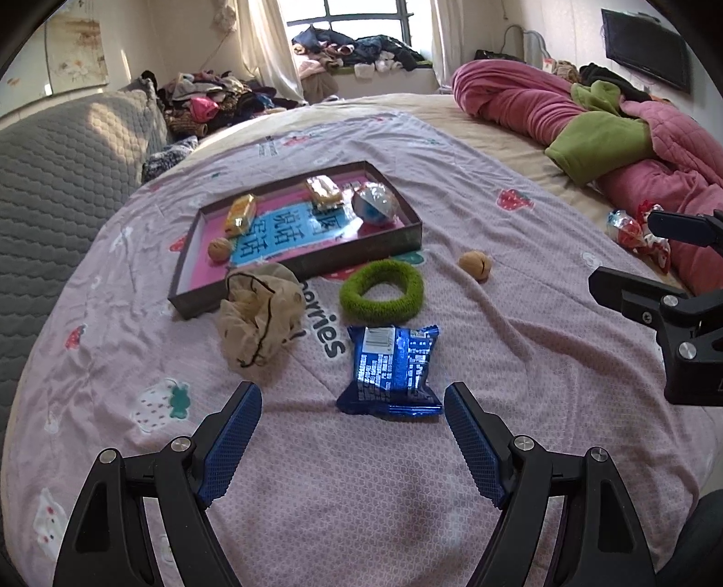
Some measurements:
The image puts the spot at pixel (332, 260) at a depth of 30 cm.
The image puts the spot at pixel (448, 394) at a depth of 11 cm.
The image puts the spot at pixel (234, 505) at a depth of 14 cm.
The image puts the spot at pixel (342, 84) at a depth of 219 cm.
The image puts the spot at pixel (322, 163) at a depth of 52 cm.
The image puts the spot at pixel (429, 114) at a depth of 87 cm.
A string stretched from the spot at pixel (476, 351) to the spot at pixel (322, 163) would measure 47 cm.
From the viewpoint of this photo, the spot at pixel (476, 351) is 21 cm away.
